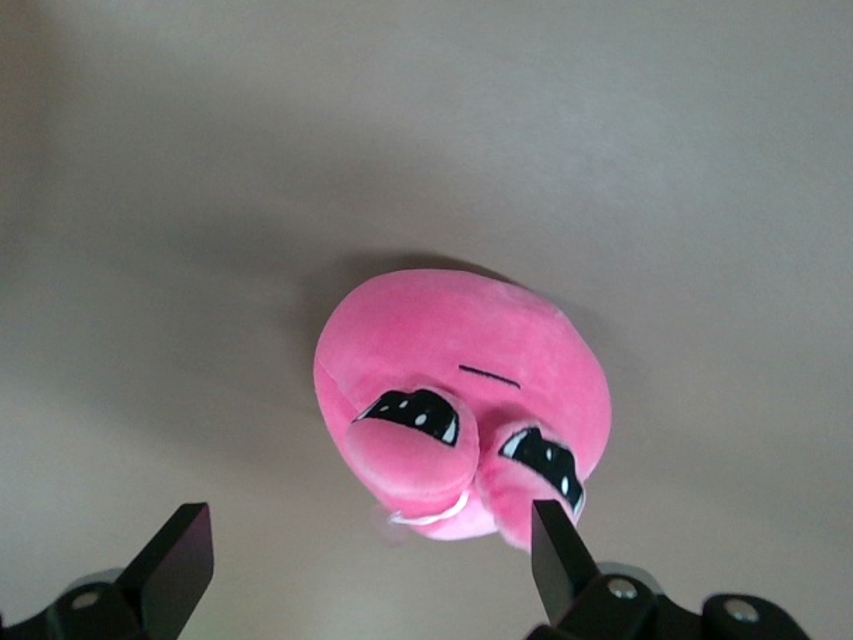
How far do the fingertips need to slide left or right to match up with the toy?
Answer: Should be 4.0 cm to the right.
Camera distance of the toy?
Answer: The toy sits about 26.9 cm away.
